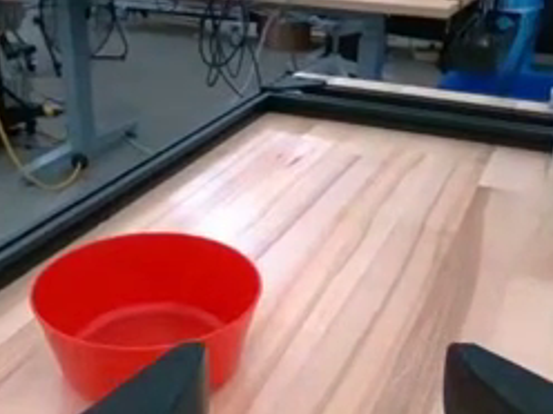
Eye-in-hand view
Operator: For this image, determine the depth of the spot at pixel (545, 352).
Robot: Estimated at 41.4 cm.
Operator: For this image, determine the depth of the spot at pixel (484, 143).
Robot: Estimated at 75.9 cm.
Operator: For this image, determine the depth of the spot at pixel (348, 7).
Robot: Estimated at 223.9 cm.
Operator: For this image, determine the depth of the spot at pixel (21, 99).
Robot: Estimated at 338.7 cm.
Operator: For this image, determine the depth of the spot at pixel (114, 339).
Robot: Estimated at 41.0 cm.
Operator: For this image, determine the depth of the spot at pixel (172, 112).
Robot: Estimated at 356.2 cm.
